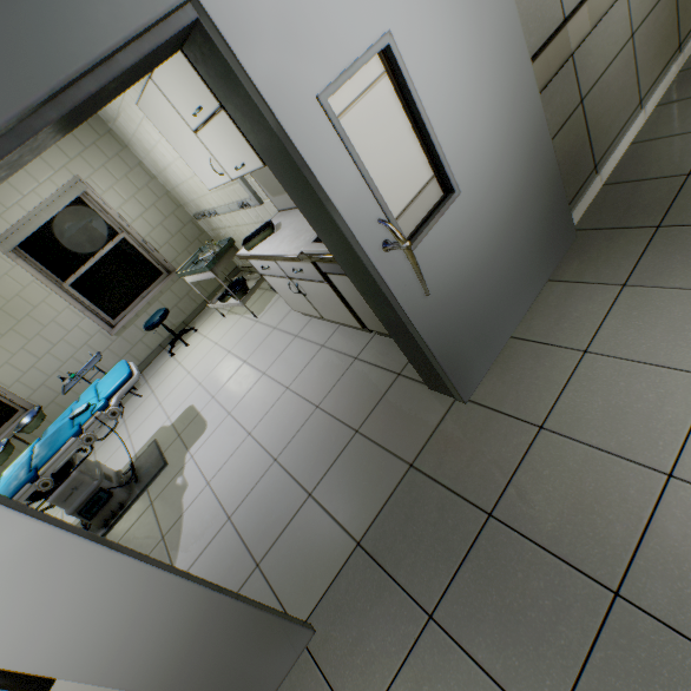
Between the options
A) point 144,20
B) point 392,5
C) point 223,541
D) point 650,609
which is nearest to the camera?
point 144,20

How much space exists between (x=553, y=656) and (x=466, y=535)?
49 centimetres

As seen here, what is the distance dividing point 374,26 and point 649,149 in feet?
8.39

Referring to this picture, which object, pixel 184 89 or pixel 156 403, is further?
pixel 156 403

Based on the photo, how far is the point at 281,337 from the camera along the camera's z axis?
4.03m

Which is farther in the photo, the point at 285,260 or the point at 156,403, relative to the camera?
the point at 156,403

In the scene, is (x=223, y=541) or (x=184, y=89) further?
(x=223, y=541)

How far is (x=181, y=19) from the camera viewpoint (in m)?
1.07

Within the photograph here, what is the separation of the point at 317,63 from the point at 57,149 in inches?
204

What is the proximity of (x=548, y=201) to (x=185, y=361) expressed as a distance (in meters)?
4.54

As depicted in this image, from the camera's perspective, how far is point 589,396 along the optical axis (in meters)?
1.89

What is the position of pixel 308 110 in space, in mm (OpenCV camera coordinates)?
(-132, -830, 1304)

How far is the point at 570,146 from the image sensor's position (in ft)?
8.23

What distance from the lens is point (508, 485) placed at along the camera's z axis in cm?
183

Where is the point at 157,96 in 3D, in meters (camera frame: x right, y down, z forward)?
(-1.31, -1.73, 2.53)

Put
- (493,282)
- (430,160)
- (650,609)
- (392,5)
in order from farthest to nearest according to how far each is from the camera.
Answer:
(493,282) > (430,160) > (392,5) > (650,609)

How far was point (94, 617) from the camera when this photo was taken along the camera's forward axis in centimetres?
123

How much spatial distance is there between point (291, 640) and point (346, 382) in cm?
162

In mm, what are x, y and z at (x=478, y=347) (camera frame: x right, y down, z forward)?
(758, 7, 2195)

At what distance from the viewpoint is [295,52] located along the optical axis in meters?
1.24

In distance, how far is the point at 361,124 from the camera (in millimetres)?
1541

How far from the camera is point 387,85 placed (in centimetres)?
158

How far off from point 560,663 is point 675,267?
198 centimetres
